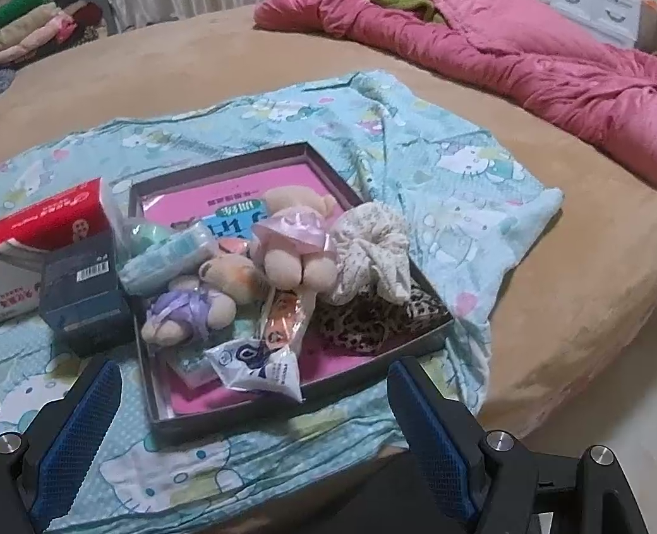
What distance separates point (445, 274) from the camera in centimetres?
34.7

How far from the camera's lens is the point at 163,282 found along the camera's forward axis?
0.275 m

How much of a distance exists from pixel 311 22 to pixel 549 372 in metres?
1.072

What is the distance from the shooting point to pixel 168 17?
7.234 feet

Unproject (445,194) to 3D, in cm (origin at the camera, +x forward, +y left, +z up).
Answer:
(43.1, -13.7, 8.1)

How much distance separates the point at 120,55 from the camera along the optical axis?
104.1cm

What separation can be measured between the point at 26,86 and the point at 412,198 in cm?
133.5

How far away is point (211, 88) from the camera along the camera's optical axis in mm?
705

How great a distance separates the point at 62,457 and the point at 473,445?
0.311 feet

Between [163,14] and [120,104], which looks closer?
[120,104]

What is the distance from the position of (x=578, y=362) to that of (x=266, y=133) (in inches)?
19.93

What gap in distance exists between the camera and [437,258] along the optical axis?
36.2 cm

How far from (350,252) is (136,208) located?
26.1cm

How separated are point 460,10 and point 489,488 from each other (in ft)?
3.586

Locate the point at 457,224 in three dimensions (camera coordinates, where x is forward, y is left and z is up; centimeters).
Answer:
(39.3, -13.6, 4.3)

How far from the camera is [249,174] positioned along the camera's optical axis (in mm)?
459

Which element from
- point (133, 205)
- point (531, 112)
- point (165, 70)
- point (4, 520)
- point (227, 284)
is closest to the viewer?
point (4, 520)

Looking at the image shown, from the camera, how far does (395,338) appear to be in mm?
290

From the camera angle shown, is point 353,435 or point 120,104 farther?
point 120,104

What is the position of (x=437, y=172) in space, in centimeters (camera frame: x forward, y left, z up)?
(46.7, -13.9, 11.5)

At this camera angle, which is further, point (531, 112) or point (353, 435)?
point (531, 112)

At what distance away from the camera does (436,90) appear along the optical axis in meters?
0.690

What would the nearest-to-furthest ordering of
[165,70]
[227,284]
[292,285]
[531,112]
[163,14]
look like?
[292,285], [227,284], [531,112], [165,70], [163,14]
